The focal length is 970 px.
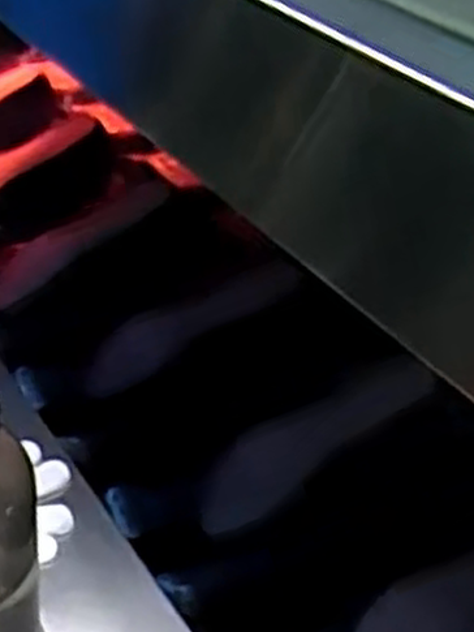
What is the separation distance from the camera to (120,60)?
26.67 inches

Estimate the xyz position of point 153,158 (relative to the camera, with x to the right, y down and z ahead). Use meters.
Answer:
(-0.110, -0.203, 1.278)

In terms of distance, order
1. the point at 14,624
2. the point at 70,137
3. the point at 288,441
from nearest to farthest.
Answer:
1. the point at 14,624
2. the point at 288,441
3. the point at 70,137

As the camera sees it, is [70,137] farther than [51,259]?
Yes

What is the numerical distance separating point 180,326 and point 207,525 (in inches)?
8.50

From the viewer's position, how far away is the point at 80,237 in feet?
3.39

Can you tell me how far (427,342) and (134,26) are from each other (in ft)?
1.19

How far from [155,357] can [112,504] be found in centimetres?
17.7

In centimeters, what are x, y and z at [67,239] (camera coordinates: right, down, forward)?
(-18.1, -8.1, 103.3)

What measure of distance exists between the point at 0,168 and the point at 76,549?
58.0 centimetres

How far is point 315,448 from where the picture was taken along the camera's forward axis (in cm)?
79.4

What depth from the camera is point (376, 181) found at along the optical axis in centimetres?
77.0

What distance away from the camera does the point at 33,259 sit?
1.02 metres

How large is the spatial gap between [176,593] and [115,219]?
458mm

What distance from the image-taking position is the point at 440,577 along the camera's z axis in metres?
0.70

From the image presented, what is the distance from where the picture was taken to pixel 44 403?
2.962ft

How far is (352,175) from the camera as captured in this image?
76.6 centimetres

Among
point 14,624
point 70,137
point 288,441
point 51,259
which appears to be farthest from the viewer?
point 70,137

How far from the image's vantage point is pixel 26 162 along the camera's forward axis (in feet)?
3.73

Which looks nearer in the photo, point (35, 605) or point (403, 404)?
point (35, 605)

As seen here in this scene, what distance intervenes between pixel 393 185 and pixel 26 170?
0.52 meters

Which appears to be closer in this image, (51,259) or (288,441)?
(288,441)

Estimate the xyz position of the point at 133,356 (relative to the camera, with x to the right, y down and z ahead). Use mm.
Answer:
(-98, 38, 918)
